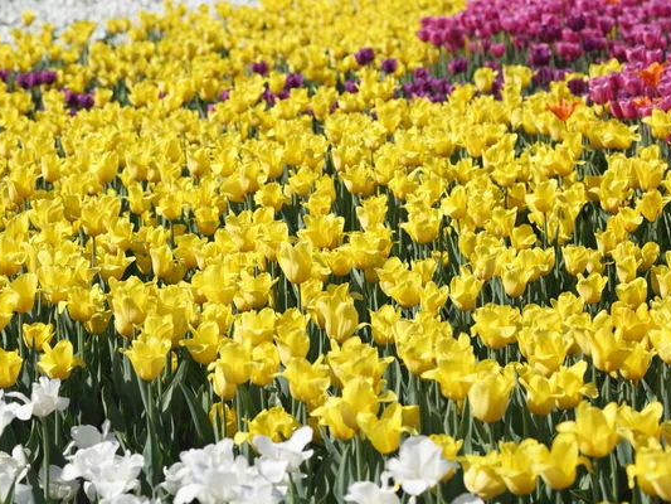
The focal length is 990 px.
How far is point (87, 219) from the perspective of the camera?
3579mm

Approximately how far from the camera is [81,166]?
4578mm

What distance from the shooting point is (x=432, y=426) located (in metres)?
2.45

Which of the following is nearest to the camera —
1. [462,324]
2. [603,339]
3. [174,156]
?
[603,339]

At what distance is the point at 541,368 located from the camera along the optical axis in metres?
2.31

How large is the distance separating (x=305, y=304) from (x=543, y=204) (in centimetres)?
118

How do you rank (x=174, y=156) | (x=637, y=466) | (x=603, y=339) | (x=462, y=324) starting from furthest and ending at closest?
1. (x=174, y=156)
2. (x=462, y=324)
3. (x=603, y=339)
4. (x=637, y=466)

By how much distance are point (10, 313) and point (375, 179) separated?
1817mm

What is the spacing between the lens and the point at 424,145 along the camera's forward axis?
439cm

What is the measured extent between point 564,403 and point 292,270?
1.06m

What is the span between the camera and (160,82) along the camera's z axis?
6758 millimetres

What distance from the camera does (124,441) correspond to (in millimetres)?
2580

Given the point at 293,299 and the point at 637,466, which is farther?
the point at 293,299

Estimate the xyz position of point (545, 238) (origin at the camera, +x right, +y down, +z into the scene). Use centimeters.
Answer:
(79, -5, 370)

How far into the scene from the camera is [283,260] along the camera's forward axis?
3014mm

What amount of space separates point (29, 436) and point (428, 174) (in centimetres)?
206

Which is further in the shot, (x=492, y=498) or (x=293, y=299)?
(x=293, y=299)

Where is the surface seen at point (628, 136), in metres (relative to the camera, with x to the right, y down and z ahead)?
(1.32, -0.52, 4.43)

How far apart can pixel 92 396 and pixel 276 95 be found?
444cm

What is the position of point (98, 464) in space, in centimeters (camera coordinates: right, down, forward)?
(-52, 47, 218)

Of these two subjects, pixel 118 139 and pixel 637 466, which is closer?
pixel 637 466

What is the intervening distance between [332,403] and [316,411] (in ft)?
0.22

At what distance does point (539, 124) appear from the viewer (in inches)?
188
